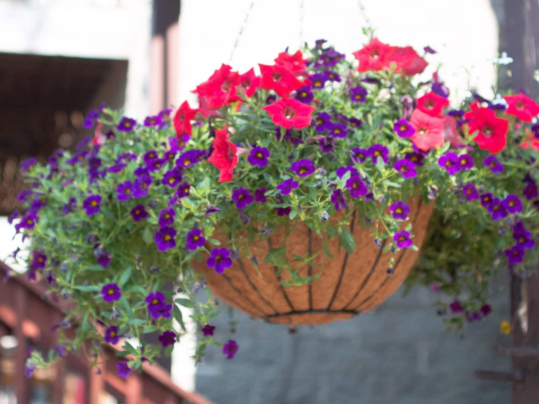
Operator: Camera distance of the coconut fiber basket liner (feet)? Format: JSON
Robot: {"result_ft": 4.8}
